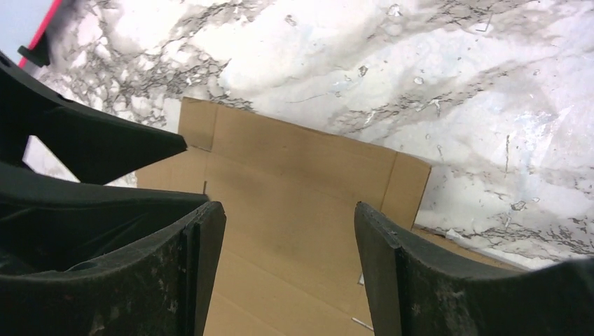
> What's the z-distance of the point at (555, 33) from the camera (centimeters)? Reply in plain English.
The camera sees the point at (555, 33) at a depth of 17.4 cm.
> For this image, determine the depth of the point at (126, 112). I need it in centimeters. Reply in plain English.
The distance from the camera to the point at (126, 112) is 37.0 cm.
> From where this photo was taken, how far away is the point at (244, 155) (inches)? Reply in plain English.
The point at (244, 155) is at a depth of 11.3 in.
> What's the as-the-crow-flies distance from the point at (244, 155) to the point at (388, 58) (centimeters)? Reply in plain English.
A string stretched from the point at (244, 155) to the point at (388, 58) would measure 15.1 cm.
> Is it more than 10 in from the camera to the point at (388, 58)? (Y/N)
N
